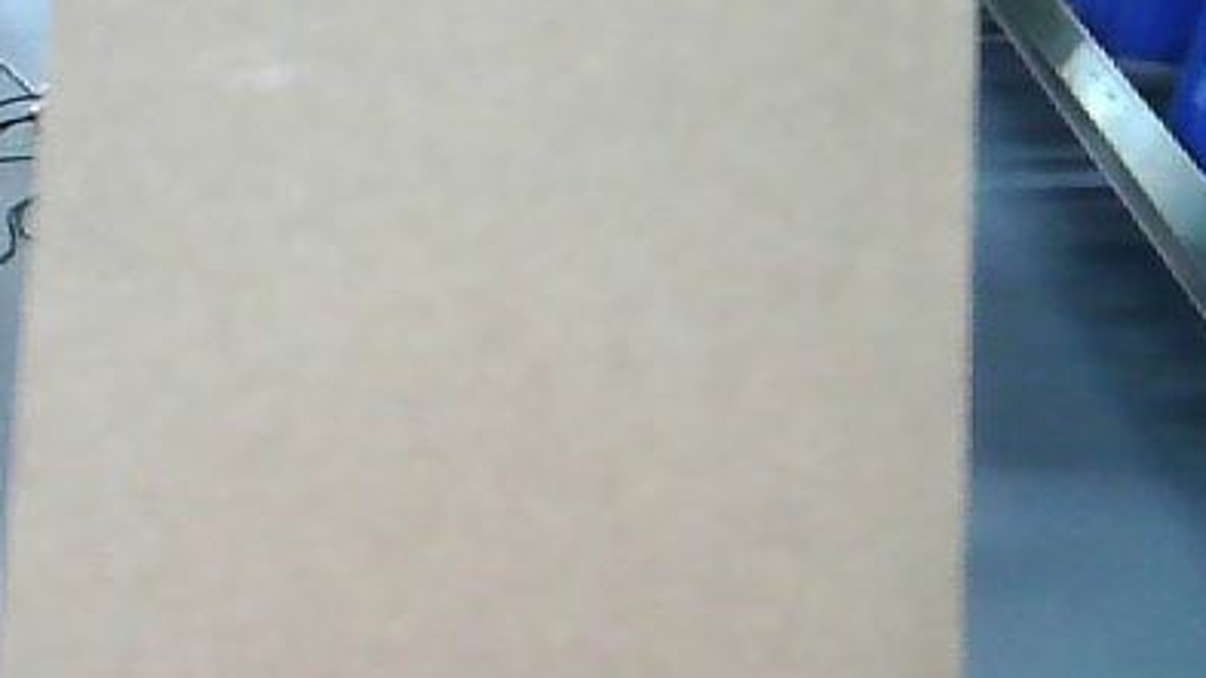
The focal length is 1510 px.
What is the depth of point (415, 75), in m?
0.078
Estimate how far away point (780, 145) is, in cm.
7.8
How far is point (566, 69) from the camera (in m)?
0.078
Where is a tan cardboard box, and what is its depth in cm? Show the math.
Location: (471, 516)
Edges: (11, 506), (966, 525)
Span in the image = √((966 - 11)² + (525 - 506)²) = 955 px
Actual span ≈ 4.8 cm
Depth = focal length × actual span / span in the image = 1510 × 4.8 / 955 = 7.6 cm
